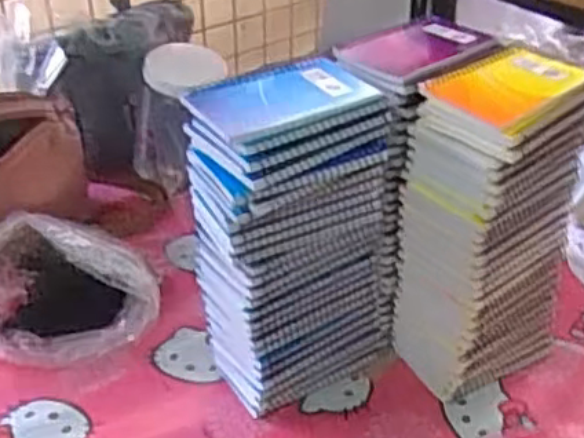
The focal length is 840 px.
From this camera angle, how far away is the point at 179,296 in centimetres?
88.0

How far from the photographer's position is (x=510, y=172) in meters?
0.624

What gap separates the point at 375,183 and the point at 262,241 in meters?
0.107

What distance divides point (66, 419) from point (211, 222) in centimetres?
23.2

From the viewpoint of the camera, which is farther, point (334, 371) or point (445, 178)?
point (334, 371)

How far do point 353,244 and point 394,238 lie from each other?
0.154 ft

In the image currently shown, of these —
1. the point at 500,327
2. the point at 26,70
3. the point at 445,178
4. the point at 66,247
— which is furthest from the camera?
the point at 26,70

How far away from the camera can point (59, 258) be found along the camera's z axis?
828 millimetres

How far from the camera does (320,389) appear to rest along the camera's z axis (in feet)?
2.520

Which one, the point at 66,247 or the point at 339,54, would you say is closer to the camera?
the point at 339,54

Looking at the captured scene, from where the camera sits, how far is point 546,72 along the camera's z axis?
2.193 feet

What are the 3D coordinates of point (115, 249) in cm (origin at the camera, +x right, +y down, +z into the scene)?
(-16.7, 2.8, 82.9)

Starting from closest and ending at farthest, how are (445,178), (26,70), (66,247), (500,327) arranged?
(445,178)
(500,327)
(66,247)
(26,70)

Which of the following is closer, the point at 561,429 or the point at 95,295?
the point at 561,429

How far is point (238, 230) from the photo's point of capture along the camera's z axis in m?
0.636

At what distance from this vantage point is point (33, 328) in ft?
2.652

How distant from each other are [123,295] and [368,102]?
1.076 feet

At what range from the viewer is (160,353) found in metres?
0.809

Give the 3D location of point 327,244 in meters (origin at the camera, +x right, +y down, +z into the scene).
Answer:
(0.030, 0.020, 0.693)

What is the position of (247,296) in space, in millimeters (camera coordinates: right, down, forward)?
(-34, 61, 681)

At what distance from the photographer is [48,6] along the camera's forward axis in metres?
1.054

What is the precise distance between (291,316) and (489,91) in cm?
24.9

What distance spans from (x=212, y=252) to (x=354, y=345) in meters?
0.178
